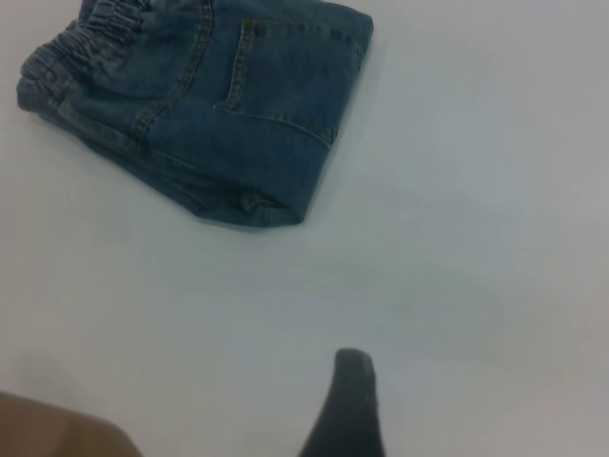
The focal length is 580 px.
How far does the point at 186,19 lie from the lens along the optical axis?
0.53 meters

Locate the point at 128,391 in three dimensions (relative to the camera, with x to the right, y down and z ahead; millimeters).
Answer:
(-118, 110, 405)

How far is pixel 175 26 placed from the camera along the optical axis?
529 millimetres

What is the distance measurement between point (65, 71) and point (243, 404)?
0.32 meters

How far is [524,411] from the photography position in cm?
40.3

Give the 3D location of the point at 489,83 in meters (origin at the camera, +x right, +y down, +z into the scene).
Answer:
(0.178, -0.141, 0.547)

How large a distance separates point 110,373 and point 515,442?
0.28 m

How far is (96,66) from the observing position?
1.653 ft

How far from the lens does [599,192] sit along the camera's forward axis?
19.14 inches

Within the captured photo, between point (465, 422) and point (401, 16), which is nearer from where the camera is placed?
point (465, 422)

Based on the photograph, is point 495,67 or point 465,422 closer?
point 465,422

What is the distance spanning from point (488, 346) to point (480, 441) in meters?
0.07

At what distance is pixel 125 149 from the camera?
47.4 centimetres

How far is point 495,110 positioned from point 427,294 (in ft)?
0.65

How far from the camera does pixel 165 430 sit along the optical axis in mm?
392

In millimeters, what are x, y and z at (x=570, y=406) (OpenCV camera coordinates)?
(187, 120, 404)

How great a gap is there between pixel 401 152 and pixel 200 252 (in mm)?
194

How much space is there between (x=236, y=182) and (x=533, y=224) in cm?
24.1

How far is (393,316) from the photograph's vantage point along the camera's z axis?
17.03 inches

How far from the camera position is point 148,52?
51.4 centimetres
